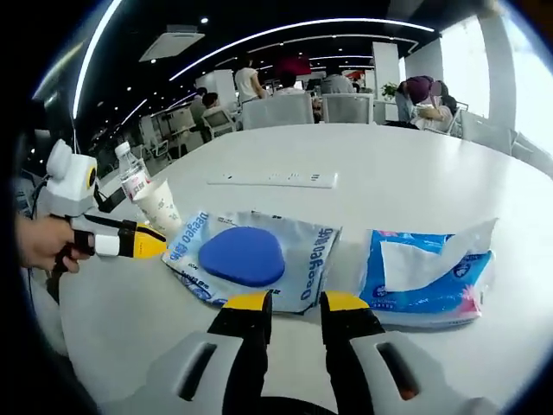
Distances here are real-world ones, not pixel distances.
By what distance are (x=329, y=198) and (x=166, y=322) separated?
29.3cm

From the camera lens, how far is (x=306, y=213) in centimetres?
27.0

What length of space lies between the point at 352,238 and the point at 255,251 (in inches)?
4.68

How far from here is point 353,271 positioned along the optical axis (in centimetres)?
17.9

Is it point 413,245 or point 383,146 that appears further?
point 383,146

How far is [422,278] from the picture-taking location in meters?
0.108

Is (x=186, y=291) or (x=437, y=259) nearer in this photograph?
(x=437, y=259)

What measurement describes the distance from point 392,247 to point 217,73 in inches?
237.58

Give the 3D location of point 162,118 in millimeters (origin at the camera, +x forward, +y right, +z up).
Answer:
(3996, -3909, 2823)

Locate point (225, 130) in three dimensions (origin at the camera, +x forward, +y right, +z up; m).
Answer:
(2.611, -1.077, 1.322)

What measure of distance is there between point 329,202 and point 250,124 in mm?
1039

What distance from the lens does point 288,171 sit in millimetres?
395

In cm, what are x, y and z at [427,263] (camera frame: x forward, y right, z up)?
(11.0, 10.5, -4.0)

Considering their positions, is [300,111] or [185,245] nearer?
[185,245]

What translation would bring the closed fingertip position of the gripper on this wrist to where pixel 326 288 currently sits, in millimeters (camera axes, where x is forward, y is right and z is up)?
(41, 23, -20)

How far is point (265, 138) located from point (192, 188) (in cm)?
40.5

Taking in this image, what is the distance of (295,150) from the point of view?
20.27 inches

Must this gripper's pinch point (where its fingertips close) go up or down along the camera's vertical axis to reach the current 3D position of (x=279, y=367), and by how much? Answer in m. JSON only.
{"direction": "down", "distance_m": 0.072}

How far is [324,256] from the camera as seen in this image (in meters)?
0.172

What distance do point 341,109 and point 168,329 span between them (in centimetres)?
170.4

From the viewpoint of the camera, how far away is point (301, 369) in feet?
0.352

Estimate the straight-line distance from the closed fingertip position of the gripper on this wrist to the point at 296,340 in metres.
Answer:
0.055

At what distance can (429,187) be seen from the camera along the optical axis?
0.283m

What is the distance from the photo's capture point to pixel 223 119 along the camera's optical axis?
2460 mm

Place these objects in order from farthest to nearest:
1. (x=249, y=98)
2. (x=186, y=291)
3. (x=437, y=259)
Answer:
1. (x=249, y=98)
2. (x=186, y=291)
3. (x=437, y=259)

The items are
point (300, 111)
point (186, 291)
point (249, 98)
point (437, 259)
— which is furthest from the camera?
point (249, 98)

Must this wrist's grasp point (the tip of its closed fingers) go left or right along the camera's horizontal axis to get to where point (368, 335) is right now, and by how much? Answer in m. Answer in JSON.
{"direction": "right", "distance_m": 0.024}
